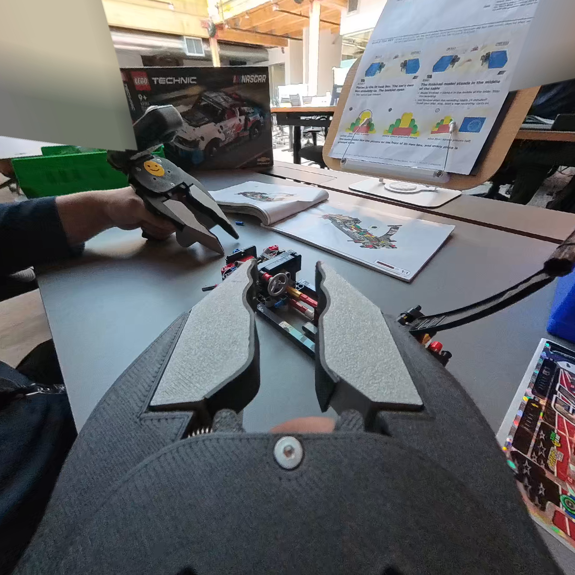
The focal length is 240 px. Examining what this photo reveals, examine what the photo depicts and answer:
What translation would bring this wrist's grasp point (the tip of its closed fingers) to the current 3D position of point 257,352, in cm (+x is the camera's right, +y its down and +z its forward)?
(-0.9, 3.5, -7.3)

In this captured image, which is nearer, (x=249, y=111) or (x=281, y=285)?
(x=281, y=285)

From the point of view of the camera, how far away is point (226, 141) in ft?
2.606

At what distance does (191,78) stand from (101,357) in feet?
2.708

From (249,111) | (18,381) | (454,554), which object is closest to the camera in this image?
(454,554)

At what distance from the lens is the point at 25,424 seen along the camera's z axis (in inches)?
8.81

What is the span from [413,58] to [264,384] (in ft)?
2.011

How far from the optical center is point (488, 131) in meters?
0.378

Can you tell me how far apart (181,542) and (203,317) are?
0.203 feet

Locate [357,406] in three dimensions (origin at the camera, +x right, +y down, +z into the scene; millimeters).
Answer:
(19, 32, 65)

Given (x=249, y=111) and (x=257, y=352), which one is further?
(x=249, y=111)

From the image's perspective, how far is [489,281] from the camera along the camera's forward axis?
0.291 metres

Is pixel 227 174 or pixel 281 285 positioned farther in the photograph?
pixel 227 174

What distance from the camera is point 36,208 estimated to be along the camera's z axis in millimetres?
313

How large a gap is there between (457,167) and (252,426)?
0.484 meters

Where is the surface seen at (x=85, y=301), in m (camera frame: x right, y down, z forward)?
(-0.238, 0.017, 0.283)

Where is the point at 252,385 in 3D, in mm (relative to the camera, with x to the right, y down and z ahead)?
(-11, 30, 73)

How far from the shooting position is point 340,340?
82 mm

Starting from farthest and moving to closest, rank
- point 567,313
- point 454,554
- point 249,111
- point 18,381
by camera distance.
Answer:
point 249,111
point 18,381
point 567,313
point 454,554

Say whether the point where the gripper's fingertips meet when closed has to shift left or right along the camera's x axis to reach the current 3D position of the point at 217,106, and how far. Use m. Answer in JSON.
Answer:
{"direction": "left", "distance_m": 0.214}

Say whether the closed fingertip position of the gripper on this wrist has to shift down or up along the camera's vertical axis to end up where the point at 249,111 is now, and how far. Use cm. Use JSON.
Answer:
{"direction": "up", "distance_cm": 54.4}

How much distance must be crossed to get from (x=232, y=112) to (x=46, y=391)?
2.728 feet

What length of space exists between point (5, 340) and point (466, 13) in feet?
6.363

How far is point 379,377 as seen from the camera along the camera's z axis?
0.070 metres

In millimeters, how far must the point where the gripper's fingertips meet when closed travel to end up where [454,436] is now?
115

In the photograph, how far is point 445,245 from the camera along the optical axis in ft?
1.200

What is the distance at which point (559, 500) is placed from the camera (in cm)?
13.3
